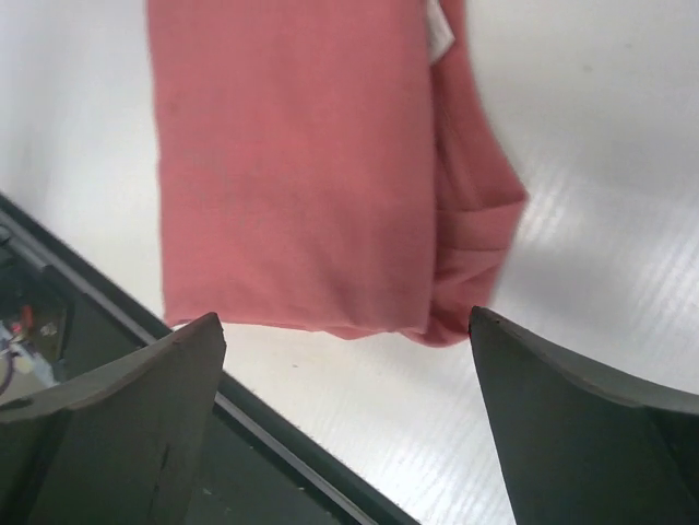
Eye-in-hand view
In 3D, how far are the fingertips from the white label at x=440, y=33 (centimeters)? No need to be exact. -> The gap is 17 centimeters.
